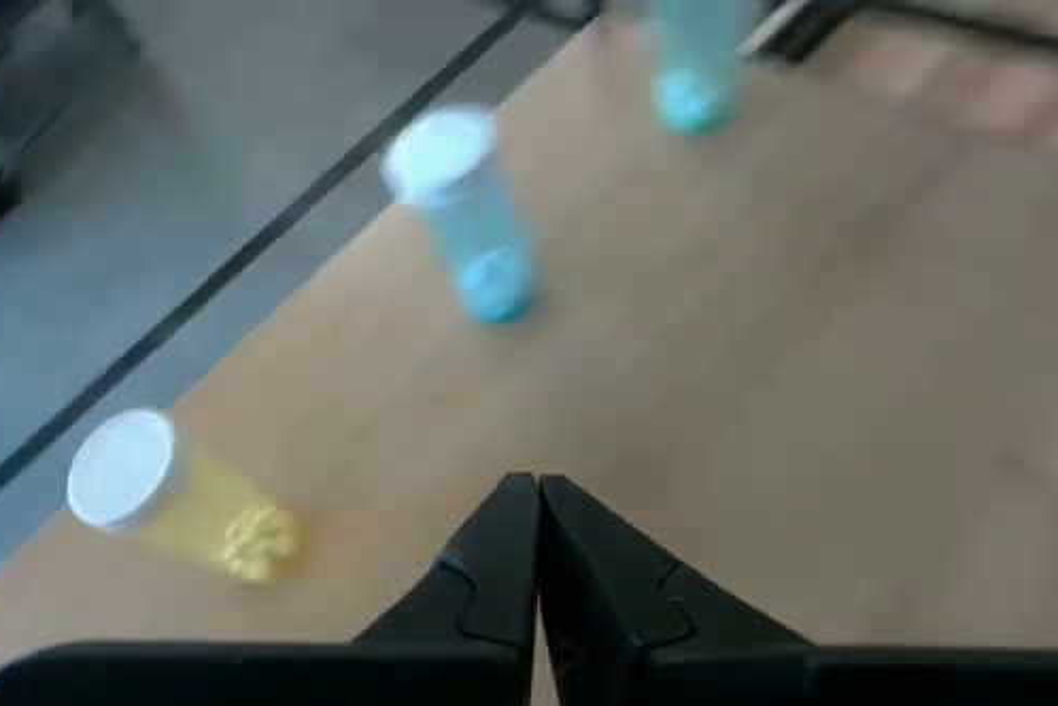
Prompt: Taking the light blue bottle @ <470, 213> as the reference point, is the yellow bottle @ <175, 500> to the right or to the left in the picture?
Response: left

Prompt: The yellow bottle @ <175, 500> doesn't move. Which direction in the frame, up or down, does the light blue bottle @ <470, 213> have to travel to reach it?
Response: down

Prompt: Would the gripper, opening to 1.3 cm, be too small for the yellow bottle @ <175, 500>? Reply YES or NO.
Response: YES

